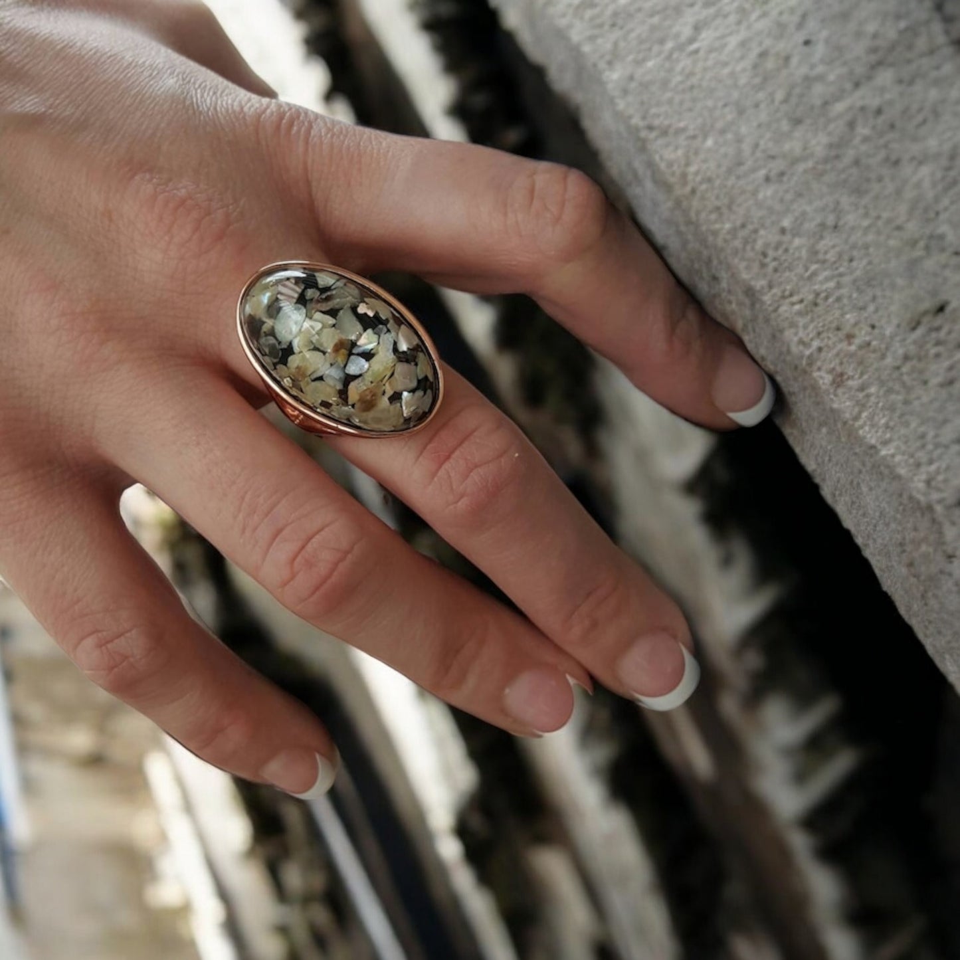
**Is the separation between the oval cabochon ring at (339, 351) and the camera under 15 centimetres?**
no

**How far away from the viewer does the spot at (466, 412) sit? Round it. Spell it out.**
twenty-two centimetres

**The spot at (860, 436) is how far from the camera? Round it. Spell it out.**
twenty centimetres

